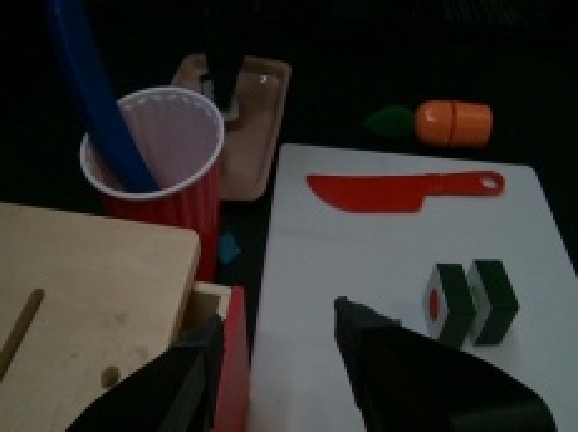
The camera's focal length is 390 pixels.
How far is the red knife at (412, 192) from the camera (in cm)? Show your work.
True size ~ 17.7 cm
Edges: (318, 194), (501, 191)
Size in pixels = sqrt((501 - 318)**2 + (194 - 191)**2) = 183 px
Distance = focal length * true size / size in pixels = 390 * 17.7 / 183 = 37.7 cm
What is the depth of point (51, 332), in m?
0.179
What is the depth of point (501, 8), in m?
0.597
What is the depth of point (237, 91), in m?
0.489
